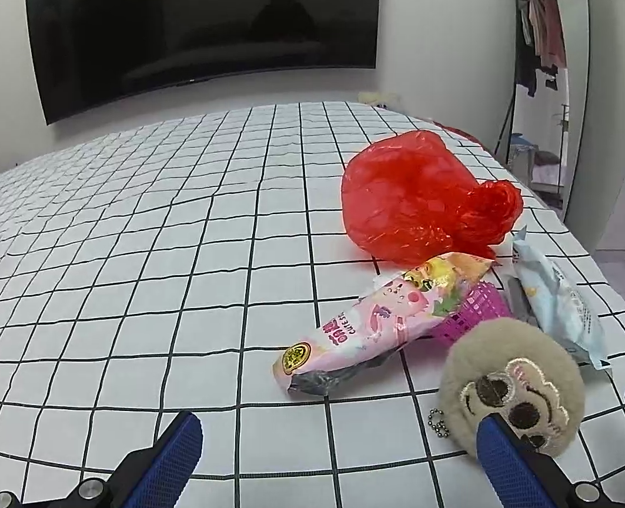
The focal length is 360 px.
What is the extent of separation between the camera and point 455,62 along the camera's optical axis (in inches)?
50.82

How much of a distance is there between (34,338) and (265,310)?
0.193 meters

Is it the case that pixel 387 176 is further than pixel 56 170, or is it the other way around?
pixel 56 170

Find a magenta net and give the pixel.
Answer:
(475, 317)

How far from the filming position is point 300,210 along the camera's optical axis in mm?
332

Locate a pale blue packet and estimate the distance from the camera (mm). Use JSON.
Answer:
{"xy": [558, 299], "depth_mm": 168}

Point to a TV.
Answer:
[205,11]

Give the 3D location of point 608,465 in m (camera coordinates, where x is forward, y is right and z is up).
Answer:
(0.121, 0.163, -0.108)

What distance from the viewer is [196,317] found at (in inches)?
8.96

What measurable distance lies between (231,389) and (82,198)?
15.00 inches

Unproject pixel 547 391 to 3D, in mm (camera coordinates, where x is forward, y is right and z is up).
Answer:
(112, 92, -51)

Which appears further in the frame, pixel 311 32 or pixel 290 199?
pixel 311 32

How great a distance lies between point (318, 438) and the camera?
0.158 meters

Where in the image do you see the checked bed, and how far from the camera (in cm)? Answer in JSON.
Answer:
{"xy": [105, 276], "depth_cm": 27.1}

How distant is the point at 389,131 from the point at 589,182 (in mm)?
1466

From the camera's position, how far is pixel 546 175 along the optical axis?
141.8cm

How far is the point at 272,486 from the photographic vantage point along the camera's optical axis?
13.8 cm

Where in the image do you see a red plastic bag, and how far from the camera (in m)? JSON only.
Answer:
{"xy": [417, 199], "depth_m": 0.243}

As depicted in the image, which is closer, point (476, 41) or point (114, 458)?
point (114, 458)

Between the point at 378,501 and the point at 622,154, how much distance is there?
5.754 feet

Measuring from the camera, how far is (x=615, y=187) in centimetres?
119.5

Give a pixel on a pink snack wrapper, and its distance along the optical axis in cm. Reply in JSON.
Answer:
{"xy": [375, 328], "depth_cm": 16.7}

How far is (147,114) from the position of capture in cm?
133.1
